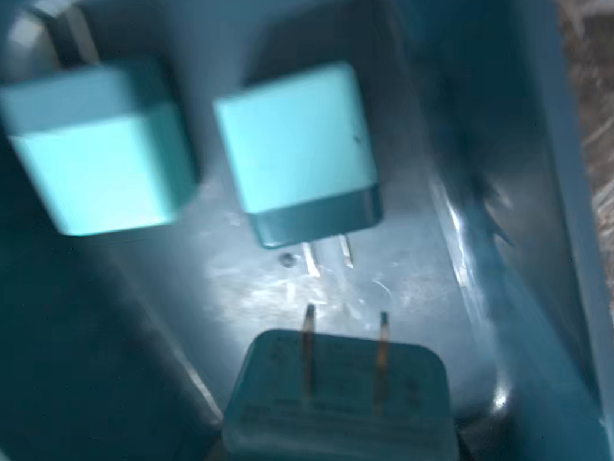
Let me know the depth of the point at (203, 201).
=> 0.151 m.
Estimate, in the real 3D scene, the distance from the point at (524, 371) to the point at (110, 106).
=> 0.170 m.
Need depth of the point at (427, 128) from the camera.
=> 0.132 m.
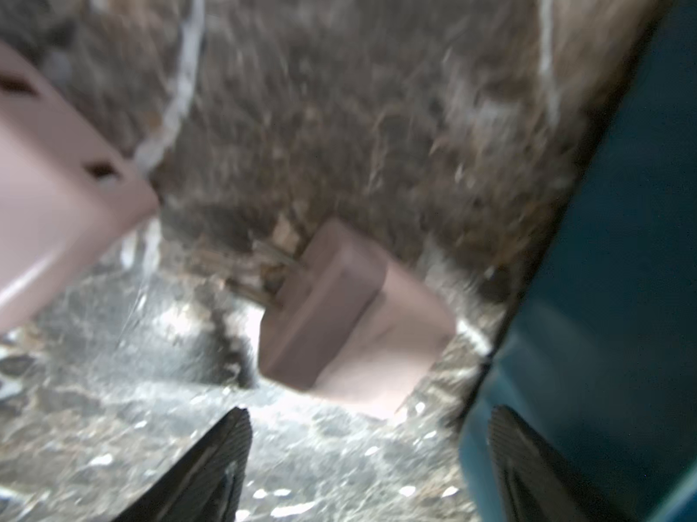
Let me know the depth of the point at (183, 332).
=> 0.094 m.
Estimate, in the real 3D scene, the distance from the pink-beige plug seen at (31, 181) to the point at (183, 332).
=> 0.053 m.
Need depth of the pink-beige plug seen at (31, 181) from the camera.
=> 0.053 m.
